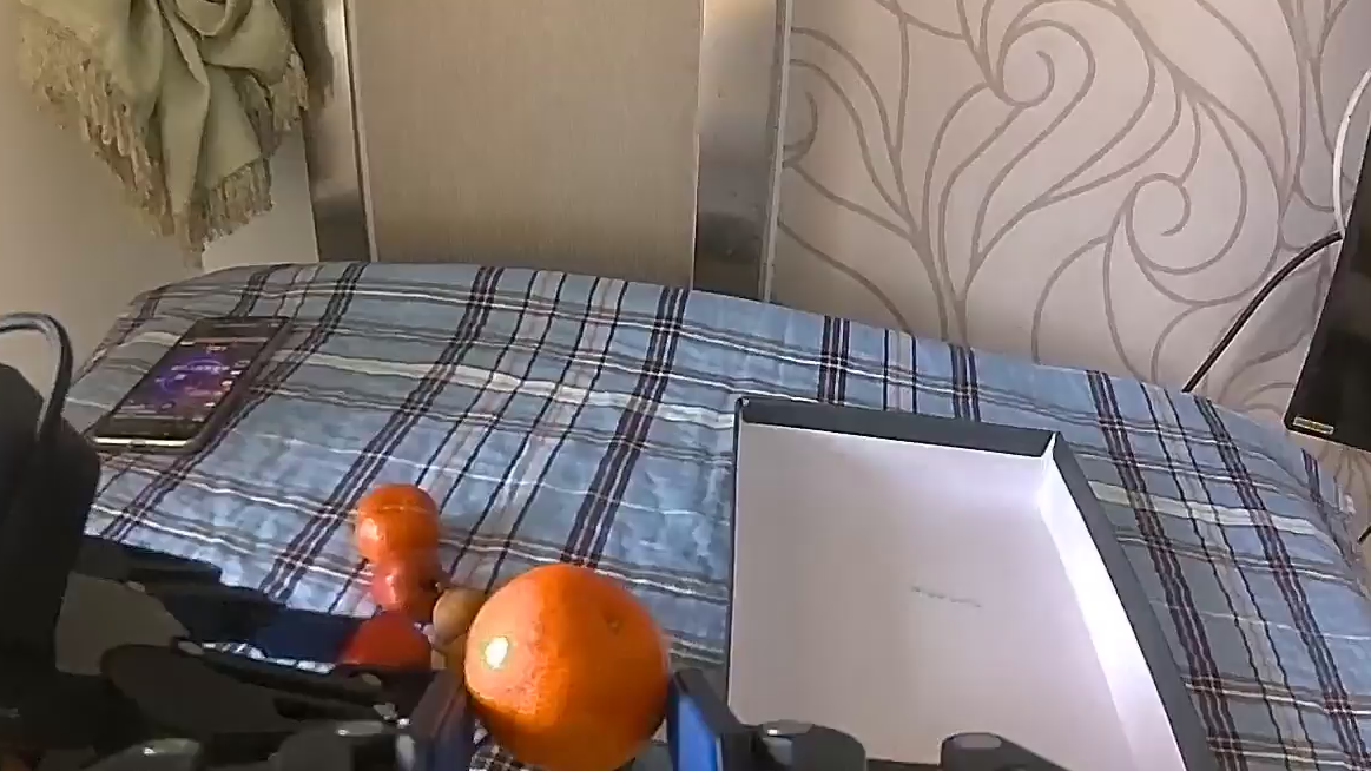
What is the distance between the camera and the large orange fruit at (566, 665)? In cm, please. 12.7 centimeters.
What is the distance between the camera and the phone at (180, 399)? In cm, please. 49.7 centimeters.
Hey, how wide's the large orange fruit at (566, 665)? In cm, please. 3.3 centimeters.
How long would a straight line from the large orange fruit at (566, 665) to the phone at (180, 399) be? In cm, please. 44.4 centimeters.
